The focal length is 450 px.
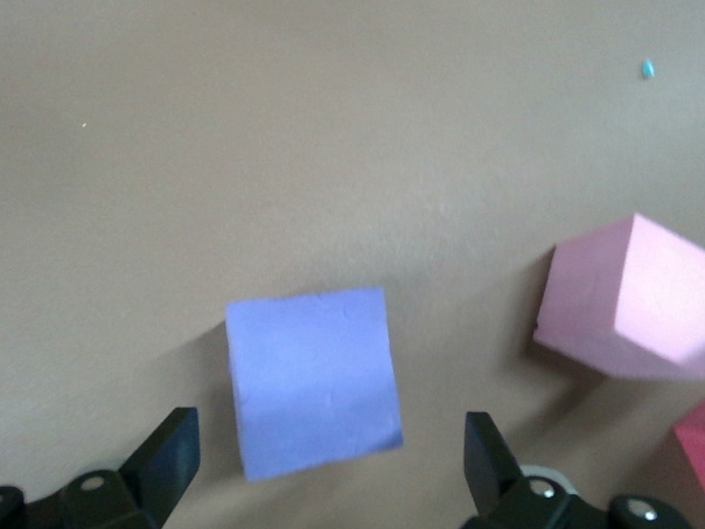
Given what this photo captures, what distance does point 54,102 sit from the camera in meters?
0.215

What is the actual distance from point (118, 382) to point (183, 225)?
7.7 cm

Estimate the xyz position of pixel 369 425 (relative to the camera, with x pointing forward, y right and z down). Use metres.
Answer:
(0.166, 0.006, 0.059)

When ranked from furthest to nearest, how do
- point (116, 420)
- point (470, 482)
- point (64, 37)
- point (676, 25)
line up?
point (676, 25)
point (64, 37)
point (116, 420)
point (470, 482)

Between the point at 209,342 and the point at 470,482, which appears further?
the point at 209,342

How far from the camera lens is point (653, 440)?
267mm

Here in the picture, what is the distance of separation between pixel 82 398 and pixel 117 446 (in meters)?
0.026

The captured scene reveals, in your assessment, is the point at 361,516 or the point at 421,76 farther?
the point at 421,76

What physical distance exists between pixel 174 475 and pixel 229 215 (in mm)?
128

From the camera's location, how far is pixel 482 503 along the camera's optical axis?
0.409ft

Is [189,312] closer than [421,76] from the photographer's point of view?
Yes

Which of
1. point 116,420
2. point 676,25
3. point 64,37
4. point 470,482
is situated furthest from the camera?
point 676,25

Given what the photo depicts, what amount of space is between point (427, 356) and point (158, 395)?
0.435 feet

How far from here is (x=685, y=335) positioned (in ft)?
0.704

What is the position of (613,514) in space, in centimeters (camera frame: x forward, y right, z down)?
(9.5, 5.6, 5.4)

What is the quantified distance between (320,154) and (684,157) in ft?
0.883

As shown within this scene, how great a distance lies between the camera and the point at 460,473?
233 millimetres

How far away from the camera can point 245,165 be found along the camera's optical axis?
234 millimetres

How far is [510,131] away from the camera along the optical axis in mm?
283

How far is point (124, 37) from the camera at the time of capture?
23.0 centimetres

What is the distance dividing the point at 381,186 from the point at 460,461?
153mm

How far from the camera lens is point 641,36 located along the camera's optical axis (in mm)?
332

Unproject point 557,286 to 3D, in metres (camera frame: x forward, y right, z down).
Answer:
(0.256, 0.117, 0.013)
